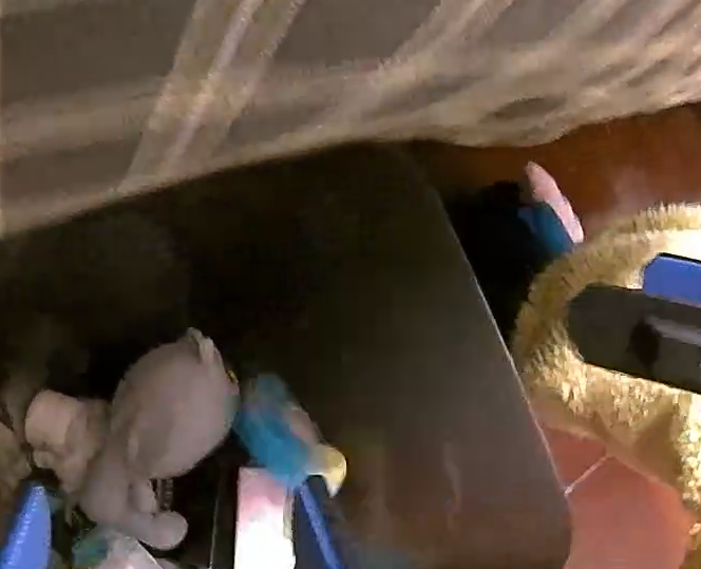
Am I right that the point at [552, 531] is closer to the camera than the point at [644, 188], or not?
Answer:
yes
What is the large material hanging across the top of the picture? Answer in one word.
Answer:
Fabric
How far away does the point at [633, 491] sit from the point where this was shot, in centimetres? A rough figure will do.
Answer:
Around 63 cm.
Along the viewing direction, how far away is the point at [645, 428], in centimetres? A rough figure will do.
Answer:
33 cm or so.
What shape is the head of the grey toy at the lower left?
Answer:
It is rounded, with a small pointed bump sticking out at the top.
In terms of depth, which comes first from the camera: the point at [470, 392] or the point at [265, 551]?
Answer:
It's the point at [470, 392].
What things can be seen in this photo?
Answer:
Striped cloth, grey figure, blue-and-yellow item, dark panel, fuzzy yellow item, pink-and-blue item, reddish floor, gripper parts
